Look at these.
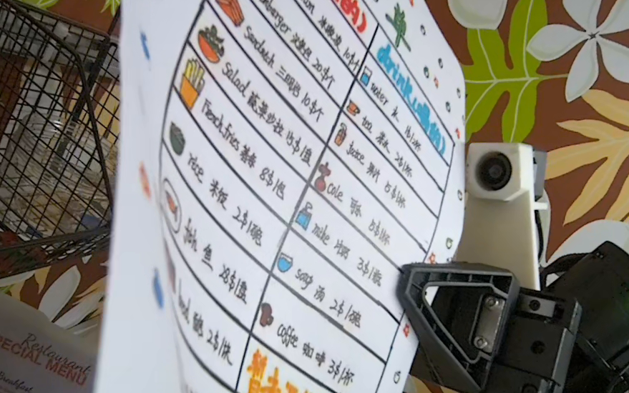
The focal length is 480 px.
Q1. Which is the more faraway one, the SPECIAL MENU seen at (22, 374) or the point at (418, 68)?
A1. the SPECIAL MENU seen at (22, 374)

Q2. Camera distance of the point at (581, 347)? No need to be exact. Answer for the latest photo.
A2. 12 inches

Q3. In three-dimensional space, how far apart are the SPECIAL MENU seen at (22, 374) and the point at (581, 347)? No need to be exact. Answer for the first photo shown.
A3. 16 inches

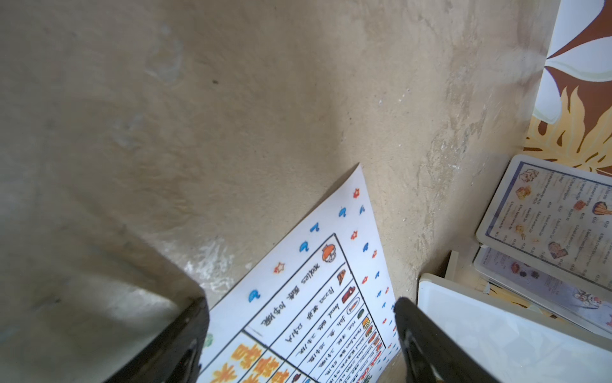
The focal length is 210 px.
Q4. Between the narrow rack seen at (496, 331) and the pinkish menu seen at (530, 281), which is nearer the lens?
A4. the narrow rack

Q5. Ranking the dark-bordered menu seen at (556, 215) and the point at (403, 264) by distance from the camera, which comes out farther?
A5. the dark-bordered menu seen at (556, 215)

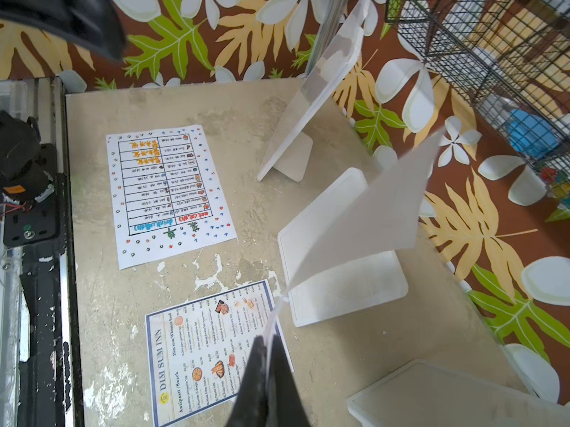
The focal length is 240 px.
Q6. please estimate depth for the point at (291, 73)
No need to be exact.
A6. 33 inches

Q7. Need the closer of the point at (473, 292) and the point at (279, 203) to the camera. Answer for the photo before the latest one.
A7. the point at (279, 203)

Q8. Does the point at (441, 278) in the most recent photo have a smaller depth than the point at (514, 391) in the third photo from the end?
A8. no

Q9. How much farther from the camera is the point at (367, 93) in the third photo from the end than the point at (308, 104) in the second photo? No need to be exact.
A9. 4 inches

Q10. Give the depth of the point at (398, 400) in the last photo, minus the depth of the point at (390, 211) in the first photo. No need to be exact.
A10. 6 inches

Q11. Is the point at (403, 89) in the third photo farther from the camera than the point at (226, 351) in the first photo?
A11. yes

